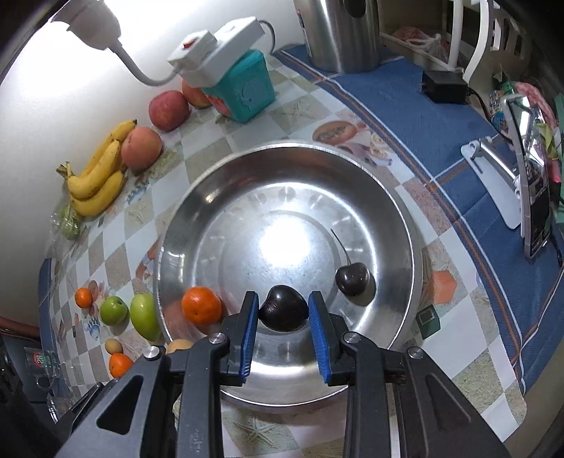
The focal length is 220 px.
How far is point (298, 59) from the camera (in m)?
0.30
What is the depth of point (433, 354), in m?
0.13
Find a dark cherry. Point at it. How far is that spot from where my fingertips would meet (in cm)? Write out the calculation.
Where the fingertips would meet: at (282, 301), depth: about 12.9 cm
Dark cherry: at (282, 311), depth: about 11.7 cm
Forward = object depth - fingertip depth = 11.7 - 12.9 = -1.2 cm
Right of the fingertips: about 0.0 cm
Down from the fingertips: about 0.3 cm
Straight-line distance = sqrt(forward^2 + right^2 + down^2) = sqrt((-1.2)^2 + 0.0^2 + 0.3^2) = 1.2 cm
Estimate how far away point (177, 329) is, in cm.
17.6
